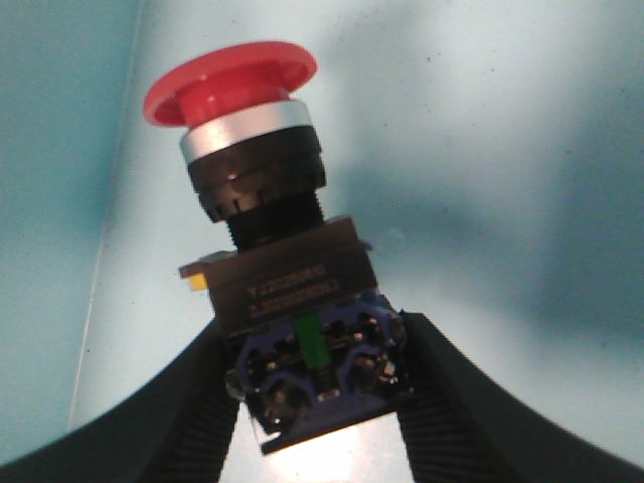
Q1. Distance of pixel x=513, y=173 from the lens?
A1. 6.6in.

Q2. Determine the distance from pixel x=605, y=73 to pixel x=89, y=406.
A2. 8.9in.

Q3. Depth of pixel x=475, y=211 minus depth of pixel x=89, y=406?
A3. -1.3in.

